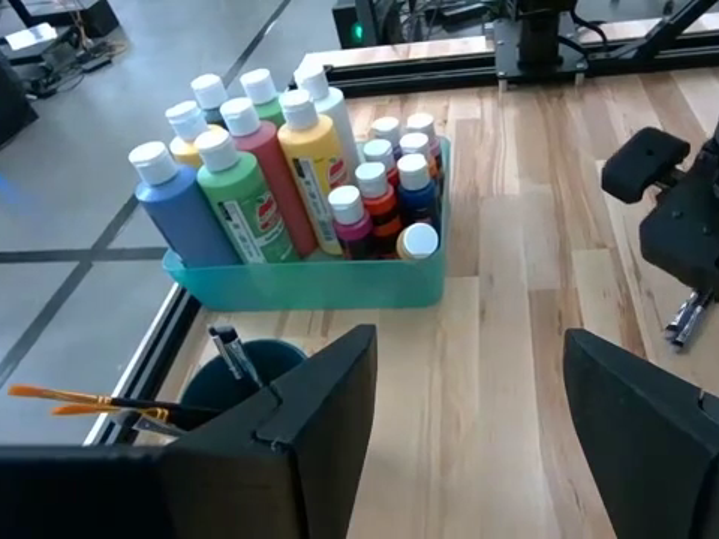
Should an alarm that triggers when the blue bottle at column 168, row 193 is left of the gripper in the camera view stay silent?
No
Is the blue bottle at column 168, row 193 inside a full-height crop that spans from the image's left edge to the gripper?
Yes
